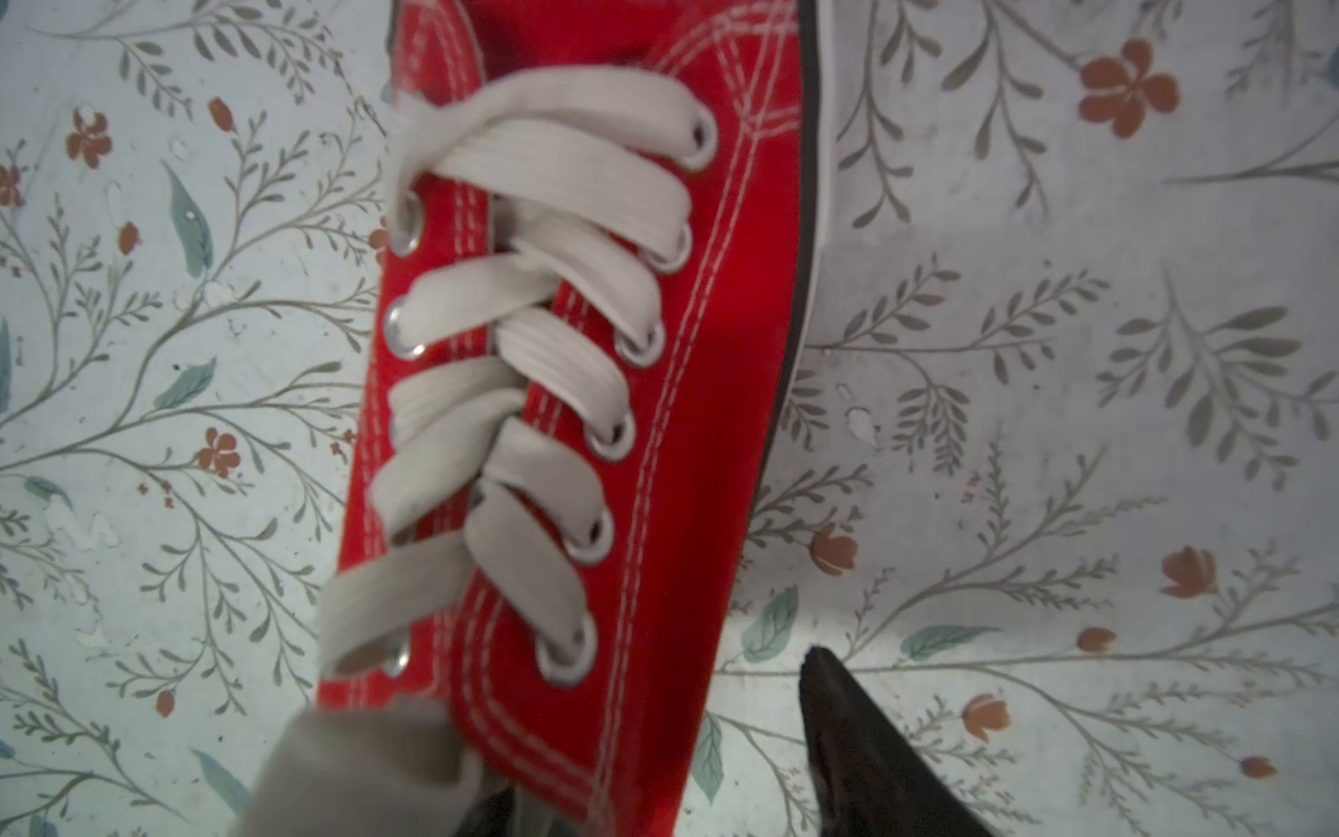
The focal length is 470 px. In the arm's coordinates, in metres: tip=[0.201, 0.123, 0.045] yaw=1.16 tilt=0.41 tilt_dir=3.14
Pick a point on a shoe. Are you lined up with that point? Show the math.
Shoe: at (602, 164)
Going straight down, the gripper lands at: (689, 588)
Error right in the picture ≈ -0.008 m
Error up in the picture ≈ 0.089 m
Picture right, in the arm's axes = (cos(yaw), sin(yaw)) = (cos(1.16), sin(1.16)) = (0.399, 0.917)
Picture up, in the arm's axes = (-sin(yaw), cos(yaw)) = (-0.917, 0.399)
Move = error right * picture right + error up * picture up = -0.008 * (0.399, 0.917) + 0.089 * (-0.917, 0.399) = (-0.085, 0.028) m
Goal = tip + move = (0.201, 0.123) + (-0.085, 0.028) = (0.116, 0.151) m
Length of the move = sqrt((-0.085)^2 + 0.028^2) = 0.089 m
Lined up (within 0.02 m)? 0.089 >= 0.02, so no
